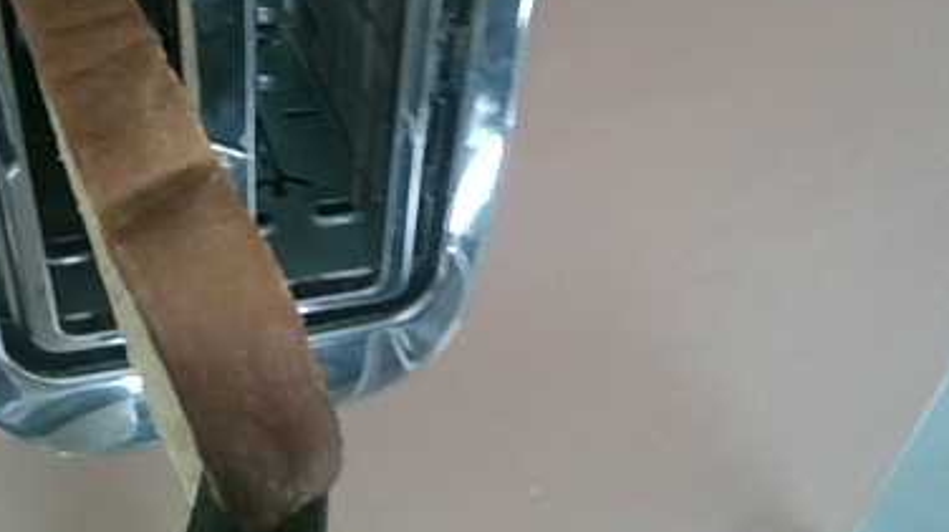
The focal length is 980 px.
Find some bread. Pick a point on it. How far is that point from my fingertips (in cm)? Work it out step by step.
Where the fingertips would meet: pixel (270, 528), depth ≈ 16.4 cm
Bread: pixel (203, 301), depth ≈ 13.6 cm
Ahead = object depth - fingertip depth = 13.6 - 16.4 = -2.8 cm
Right of the fingertips ≈ -0.7 cm
Down from the fingertips ≈ -4.2 cm
Total distance = sqrt(ahead^2 + right^2 + down^2) = sqrt((-2.8)^2 + (-0.7)^2 + (-4.2)^2) = 5.1 cm
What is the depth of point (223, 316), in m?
0.135
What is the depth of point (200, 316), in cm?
13.5
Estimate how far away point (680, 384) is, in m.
0.665
